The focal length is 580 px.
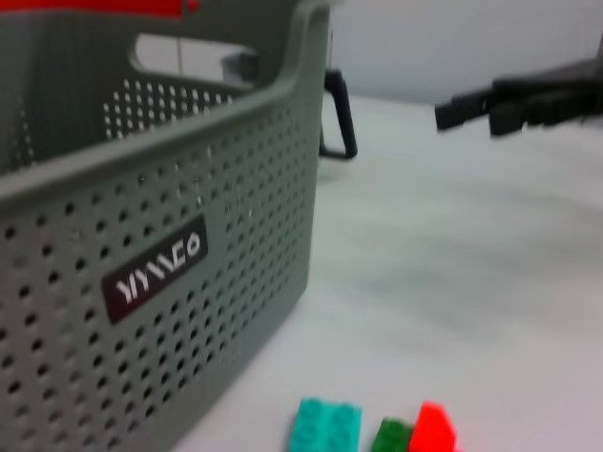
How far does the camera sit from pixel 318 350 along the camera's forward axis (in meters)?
0.35

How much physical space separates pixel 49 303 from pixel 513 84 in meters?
0.27

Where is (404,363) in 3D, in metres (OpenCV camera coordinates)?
(0.059, 0.080, 0.337)

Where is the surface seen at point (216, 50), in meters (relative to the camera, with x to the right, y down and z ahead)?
(-0.096, -0.199, 0.661)

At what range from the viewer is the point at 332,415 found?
28.7cm

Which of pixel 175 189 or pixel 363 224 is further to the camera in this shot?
pixel 363 224

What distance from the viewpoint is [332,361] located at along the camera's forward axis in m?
0.34

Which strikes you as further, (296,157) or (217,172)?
(296,157)

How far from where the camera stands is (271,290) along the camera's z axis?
324 millimetres

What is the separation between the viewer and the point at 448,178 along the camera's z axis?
23.73 inches

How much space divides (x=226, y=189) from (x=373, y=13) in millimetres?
718

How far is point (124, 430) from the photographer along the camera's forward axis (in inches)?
9.07

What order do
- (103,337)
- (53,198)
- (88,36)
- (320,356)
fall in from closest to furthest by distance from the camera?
(53,198) < (103,337) < (320,356) < (88,36)

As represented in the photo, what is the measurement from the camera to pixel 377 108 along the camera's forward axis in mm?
856

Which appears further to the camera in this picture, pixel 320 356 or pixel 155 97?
pixel 155 97

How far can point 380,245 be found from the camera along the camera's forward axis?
467 mm

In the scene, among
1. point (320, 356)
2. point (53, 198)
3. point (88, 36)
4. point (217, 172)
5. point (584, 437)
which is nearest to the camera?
point (53, 198)

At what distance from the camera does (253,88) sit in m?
0.39

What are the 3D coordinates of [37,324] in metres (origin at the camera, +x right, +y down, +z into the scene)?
(-0.083, 0.031, 0.183)

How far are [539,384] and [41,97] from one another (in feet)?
1.29

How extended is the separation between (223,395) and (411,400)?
100 mm

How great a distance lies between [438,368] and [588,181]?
36.6 cm

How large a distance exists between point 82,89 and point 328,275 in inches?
9.30
